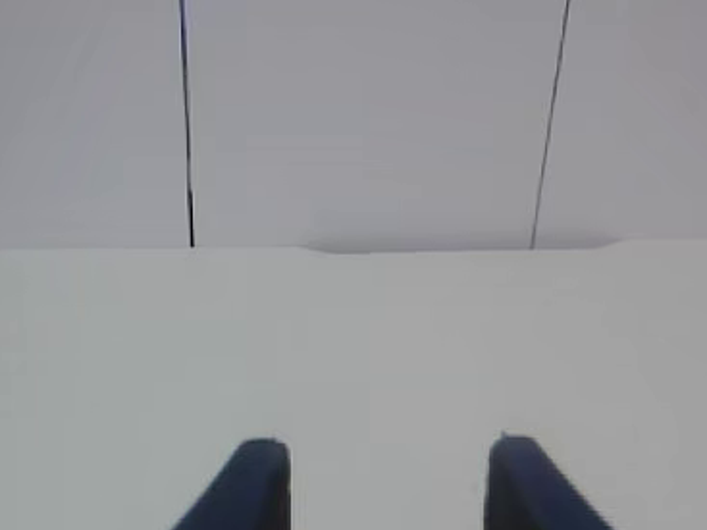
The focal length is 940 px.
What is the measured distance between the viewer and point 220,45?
2.903ft

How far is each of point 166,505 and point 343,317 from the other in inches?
11.35

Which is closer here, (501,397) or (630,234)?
(501,397)

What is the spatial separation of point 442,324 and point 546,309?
111 millimetres

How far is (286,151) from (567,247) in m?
0.333

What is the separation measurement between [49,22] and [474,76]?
1.311 ft

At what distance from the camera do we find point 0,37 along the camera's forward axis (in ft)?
2.821

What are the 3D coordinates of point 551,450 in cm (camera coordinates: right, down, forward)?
(15.0, 14.0, 71.8)

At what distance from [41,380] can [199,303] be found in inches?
6.75

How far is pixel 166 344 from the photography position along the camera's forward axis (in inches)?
32.73

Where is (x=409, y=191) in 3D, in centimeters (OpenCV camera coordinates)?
(5.9, -7.7, 98.8)

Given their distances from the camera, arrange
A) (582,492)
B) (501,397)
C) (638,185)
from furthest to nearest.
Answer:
1. (638,185)
2. (501,397)
3. (582,492)

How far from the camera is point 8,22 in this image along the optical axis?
854 millimetres

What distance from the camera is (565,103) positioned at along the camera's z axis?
0.956m

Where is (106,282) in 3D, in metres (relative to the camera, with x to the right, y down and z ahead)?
(-0.239, 0.017, 0.926)

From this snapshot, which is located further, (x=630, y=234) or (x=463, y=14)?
(x=630, y=234)

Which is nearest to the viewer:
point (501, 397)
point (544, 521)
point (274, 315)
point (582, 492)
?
point (544, 521)

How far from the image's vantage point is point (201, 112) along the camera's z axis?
3.007ft

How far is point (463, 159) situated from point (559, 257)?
0.507 ft

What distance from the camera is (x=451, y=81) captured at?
0.930 m

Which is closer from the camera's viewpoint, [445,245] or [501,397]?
[501,397]

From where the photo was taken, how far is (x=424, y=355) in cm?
82.9

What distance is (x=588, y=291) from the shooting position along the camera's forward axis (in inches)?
37.33
